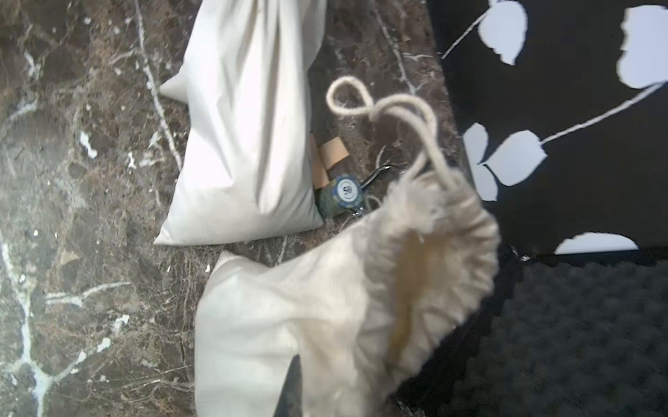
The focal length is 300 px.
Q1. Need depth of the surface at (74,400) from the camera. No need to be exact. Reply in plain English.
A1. From the viewpoint of this photo, the surface at (74,400) is 266 millimetres away.

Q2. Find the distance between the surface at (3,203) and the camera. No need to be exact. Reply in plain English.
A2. As far as I can tell, the surface at (3,203) is 268 millimetres from the camera.

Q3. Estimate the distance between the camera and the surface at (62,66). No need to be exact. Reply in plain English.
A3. Measured from the camera, the surface at (62,66) is 312 millimetres away.

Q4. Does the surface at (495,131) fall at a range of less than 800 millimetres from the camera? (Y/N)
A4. Y

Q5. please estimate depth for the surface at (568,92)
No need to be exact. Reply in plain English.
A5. The distance from the camera to the surface at (568,92) is 455 millimetres.

